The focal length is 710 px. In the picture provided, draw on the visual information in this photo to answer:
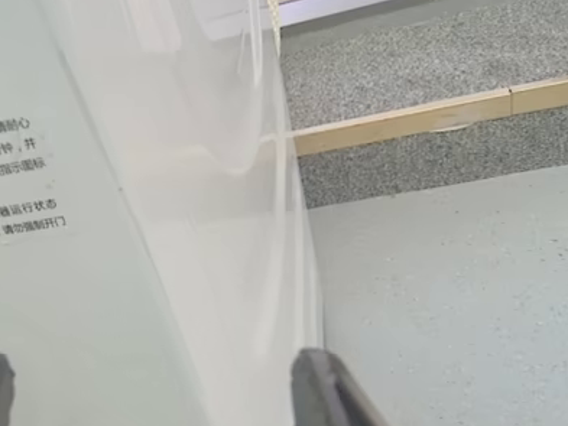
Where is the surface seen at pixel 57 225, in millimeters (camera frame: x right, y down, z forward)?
(-66, 4, 202)

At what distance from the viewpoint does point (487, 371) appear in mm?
646

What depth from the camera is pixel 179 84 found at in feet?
0.870

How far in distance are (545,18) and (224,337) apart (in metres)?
0.776

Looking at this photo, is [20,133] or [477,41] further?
[477,41]

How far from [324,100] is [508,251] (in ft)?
0.893

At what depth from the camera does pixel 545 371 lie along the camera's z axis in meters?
0.637

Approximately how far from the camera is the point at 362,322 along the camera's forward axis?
0.724 meters

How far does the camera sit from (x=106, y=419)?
249mm

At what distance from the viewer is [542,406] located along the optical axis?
0.610 m

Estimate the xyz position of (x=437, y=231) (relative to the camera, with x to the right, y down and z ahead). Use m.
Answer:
(0.160, 0.022, 0.812)

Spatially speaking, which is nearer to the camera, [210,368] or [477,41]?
[210,368]

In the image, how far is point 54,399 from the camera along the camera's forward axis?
0.799 feet

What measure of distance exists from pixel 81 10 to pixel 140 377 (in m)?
0.122

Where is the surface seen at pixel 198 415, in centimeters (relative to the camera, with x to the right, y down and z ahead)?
(-3.0, 7.1, 24.7)

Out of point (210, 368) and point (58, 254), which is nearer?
point (58, 254)

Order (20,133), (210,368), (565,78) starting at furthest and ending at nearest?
(565,78) → (210,368) → (20,133)

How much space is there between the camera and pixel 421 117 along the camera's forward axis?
826 mm

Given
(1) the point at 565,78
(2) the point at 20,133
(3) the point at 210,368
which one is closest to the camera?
(2) the point at 20,133

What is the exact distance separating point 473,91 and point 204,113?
0.586 metres

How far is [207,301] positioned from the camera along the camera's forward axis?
267 mm

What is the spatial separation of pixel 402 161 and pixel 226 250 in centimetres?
56.8

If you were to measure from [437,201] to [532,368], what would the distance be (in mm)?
261
